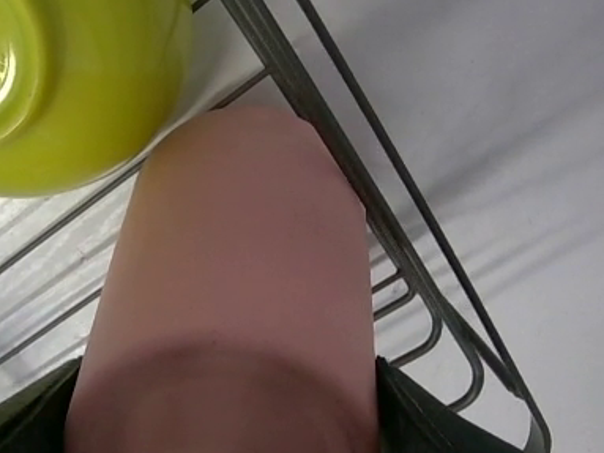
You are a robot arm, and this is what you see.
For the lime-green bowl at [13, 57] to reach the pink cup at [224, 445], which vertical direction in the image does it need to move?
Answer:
down
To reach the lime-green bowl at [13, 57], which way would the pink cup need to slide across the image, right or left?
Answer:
left
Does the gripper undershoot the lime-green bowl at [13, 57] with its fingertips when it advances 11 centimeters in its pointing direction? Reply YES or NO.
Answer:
NO
